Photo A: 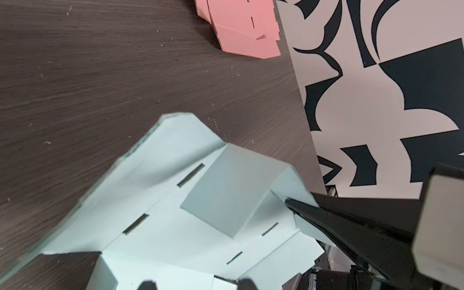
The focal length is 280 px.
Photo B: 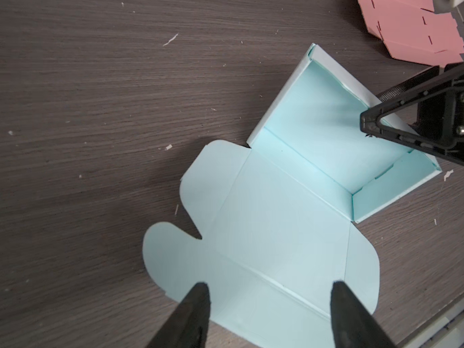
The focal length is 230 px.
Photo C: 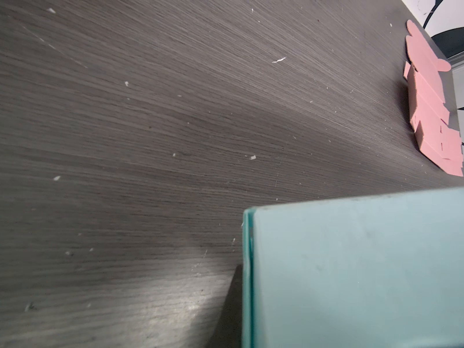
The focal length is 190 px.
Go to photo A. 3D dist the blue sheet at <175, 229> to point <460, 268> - 0.148 metres
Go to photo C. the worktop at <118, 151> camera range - 0.144 metres
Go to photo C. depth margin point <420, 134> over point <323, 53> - 0.078 metres
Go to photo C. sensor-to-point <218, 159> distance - 0.174 metres
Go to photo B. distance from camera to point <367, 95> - 0.179 metres
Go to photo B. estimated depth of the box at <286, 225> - 0.225 metres
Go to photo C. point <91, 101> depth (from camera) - 0.141 metres
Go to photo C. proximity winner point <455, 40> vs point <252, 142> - point <252, 142>
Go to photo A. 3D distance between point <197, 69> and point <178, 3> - 0.076 metres
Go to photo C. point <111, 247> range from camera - 0.138 metres
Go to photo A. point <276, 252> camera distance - 0.309 metres
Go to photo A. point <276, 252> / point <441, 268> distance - 0.215 metres
